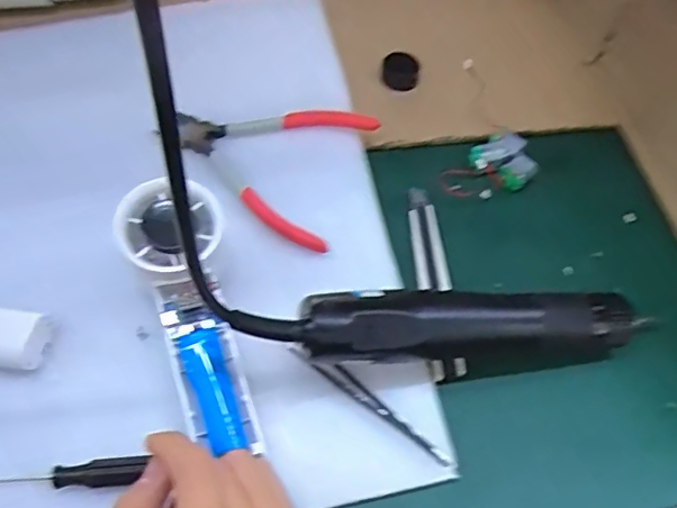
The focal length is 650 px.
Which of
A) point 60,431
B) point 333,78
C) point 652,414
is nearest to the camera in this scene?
point 60,431

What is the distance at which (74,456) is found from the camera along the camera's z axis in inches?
13.09

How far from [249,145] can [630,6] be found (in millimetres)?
293

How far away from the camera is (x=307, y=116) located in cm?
46.1

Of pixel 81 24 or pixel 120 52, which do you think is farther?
pixel 81 24

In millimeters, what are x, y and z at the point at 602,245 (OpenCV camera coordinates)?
(180, -6, 441)

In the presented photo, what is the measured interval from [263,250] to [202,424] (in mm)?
128

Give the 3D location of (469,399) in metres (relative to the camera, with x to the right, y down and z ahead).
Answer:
(0.079, 0.087, 0.387)

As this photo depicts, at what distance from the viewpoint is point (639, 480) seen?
0.38m

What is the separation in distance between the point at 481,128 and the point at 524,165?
4.4 centimetres

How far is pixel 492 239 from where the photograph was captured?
42.6 cm

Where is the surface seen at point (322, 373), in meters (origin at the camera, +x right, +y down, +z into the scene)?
(-0.009, 0.068, 0.368)

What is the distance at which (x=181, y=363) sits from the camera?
0.35 meters

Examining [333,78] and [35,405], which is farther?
[333,78]

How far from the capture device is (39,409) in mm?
354

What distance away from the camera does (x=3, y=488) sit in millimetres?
325

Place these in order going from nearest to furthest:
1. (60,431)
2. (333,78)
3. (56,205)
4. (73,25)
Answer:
(60,431) → (56,205) → (73,25) → (333,78)

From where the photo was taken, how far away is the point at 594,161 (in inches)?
18.82

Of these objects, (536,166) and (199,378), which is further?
(536,166)

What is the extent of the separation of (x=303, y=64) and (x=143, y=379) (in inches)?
11.03

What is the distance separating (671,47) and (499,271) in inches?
7.72

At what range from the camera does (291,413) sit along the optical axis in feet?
1.18

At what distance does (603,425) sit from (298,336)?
0.20 m
